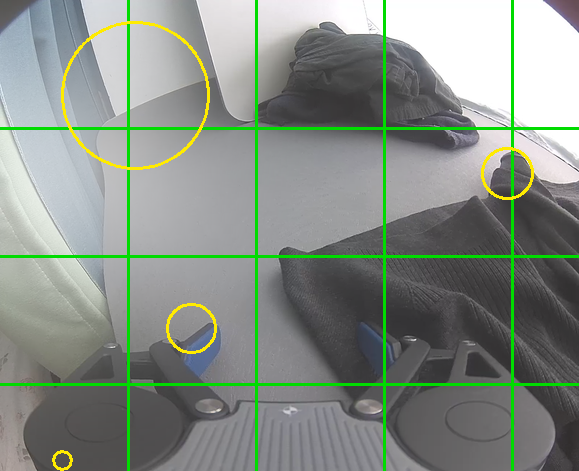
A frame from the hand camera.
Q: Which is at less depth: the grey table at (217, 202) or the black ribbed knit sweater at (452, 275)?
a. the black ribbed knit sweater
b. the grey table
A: a. the black ribbed knit sweater
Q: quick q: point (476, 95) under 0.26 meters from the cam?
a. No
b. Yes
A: a. No
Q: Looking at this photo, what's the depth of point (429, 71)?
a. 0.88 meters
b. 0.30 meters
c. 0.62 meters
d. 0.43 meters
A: b. 0.30 meters
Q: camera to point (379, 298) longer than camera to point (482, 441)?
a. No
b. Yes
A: b. Yes
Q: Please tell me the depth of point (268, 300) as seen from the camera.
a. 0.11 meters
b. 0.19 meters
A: b. 0.19 meters
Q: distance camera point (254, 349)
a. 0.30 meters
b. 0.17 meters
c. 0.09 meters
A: b. 0.17 meters
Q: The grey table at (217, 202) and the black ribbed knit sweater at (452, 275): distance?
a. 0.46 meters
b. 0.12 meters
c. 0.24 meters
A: c. 0.24 meters
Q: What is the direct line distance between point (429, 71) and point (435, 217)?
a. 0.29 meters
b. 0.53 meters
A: a. 0.29 meters
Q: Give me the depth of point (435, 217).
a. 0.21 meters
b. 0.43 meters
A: a. 0.21 meters
